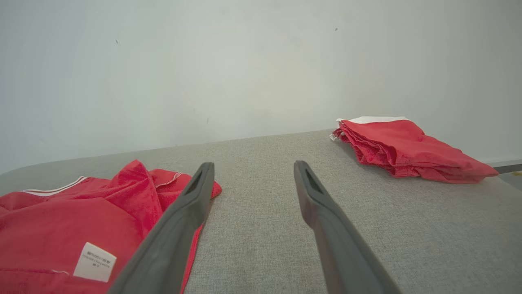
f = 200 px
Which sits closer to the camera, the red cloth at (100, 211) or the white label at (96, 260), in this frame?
the white label
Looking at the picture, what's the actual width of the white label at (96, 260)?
approximately 2.6 centimetres
